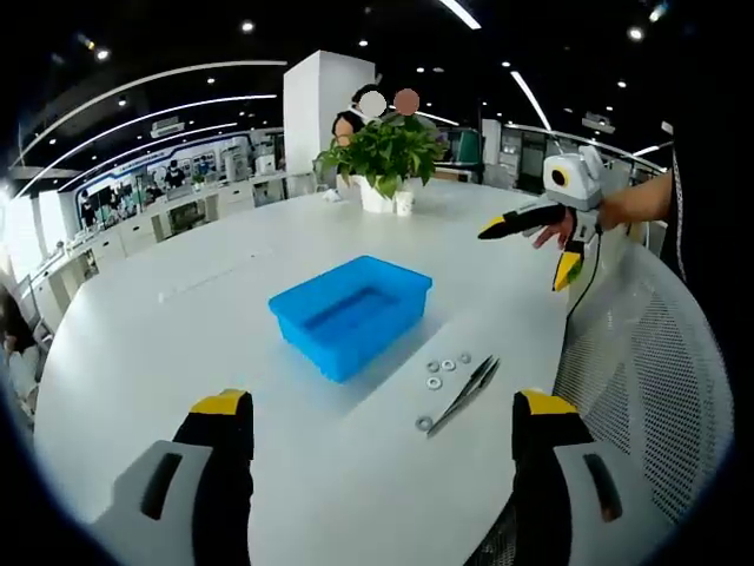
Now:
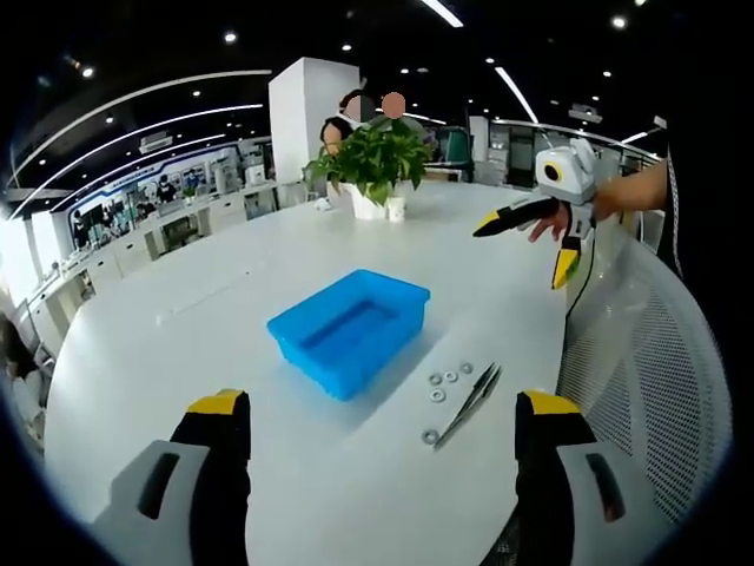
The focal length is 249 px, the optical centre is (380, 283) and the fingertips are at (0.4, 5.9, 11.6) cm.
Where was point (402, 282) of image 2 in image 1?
[405, 269]
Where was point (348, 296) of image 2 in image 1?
[351, 281]
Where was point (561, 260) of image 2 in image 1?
[563, 262]
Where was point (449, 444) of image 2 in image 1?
[443, 431]
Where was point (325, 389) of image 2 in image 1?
[321, 370]
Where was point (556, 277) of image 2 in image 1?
[557, 279]
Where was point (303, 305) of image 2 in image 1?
[306, 286]
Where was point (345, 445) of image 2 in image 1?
[341, 428]
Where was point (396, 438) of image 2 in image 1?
[391, 423]
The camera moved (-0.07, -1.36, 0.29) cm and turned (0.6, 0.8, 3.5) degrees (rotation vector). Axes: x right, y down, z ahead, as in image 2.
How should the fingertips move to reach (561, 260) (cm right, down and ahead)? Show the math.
Match in image 1: (563, 262)
Lens distortion: too large to triangulate
Depth by eye ≈ 21.6 cm
Right of the camera ≈ 19.6 cm
Down from the camera ≈ -2.6 cm
From the fingertips = (right, down, depth) - fingertips = (19.6, -2.6, 21.6) - (0.4, 5.9, 11.6) = (19.2, -8.5, 10.0) cm
Between the fingers? no
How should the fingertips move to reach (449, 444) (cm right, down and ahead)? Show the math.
Match in image 1: (443, 431)
Lens distortion: too large to triangulate
Depth by eye ≈ 17.8 cm
Right of the camera ≈ 6.0 cm
Down from the camera ≈ 14.0 cm
From the fingertips = (right, down, depth) - fingertips = (6.0, 14.0, 17.8) - (0.4, 5.9, 11.6) = (5.6, 8.1, 6.2) cm
Between the fingers? no
